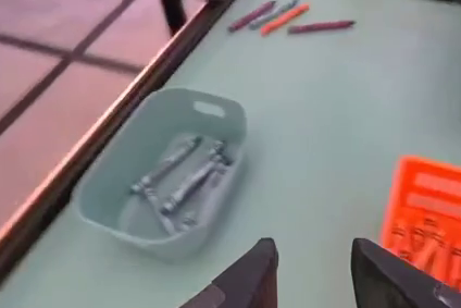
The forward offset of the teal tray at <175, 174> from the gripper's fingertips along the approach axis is 25.9cm.
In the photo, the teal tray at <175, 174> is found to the left of the gripper.
